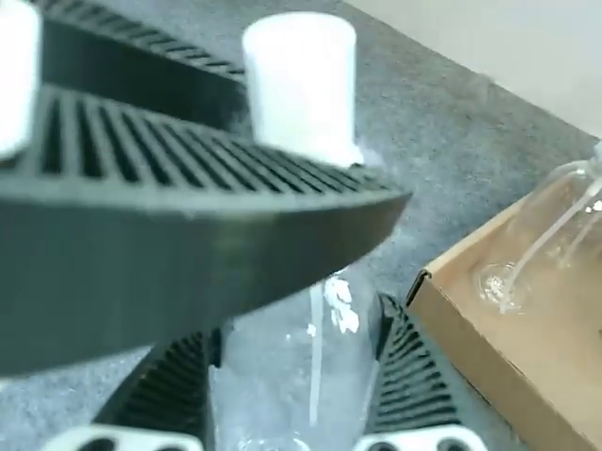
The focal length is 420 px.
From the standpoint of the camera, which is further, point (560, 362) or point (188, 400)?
point (560, 362)

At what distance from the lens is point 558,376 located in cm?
22.9

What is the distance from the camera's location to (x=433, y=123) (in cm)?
37.2

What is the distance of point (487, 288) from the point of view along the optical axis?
25.9 cm

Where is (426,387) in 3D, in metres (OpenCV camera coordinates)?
(0.024, 0.034, 0.088)

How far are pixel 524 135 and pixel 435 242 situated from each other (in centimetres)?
16.9

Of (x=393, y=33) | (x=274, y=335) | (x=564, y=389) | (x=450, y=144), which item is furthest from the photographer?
(x=393, y=33)

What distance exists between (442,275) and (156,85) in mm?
188

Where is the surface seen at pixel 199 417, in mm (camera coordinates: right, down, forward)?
(-21, 36, 80)

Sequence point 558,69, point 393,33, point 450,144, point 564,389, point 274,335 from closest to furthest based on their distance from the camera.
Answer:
point 274,335 < point 564,389 < point 450,144 < point 558,69 < point 393,33

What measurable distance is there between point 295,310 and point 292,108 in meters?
0.049

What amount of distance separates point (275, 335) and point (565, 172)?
170mm

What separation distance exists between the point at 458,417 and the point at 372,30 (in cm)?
47.0

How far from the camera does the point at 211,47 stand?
0.411 meters

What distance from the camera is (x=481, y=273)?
266 mm

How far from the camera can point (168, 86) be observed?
0.076m

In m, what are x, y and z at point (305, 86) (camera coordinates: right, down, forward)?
(-0.001, -0.023, 0.069)

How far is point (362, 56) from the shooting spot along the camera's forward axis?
0.434m

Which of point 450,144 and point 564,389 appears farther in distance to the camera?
point 450,144

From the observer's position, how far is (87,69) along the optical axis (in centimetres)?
7.0

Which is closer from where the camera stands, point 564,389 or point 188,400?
point 188,400

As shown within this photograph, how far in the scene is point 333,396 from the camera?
110 millimetres
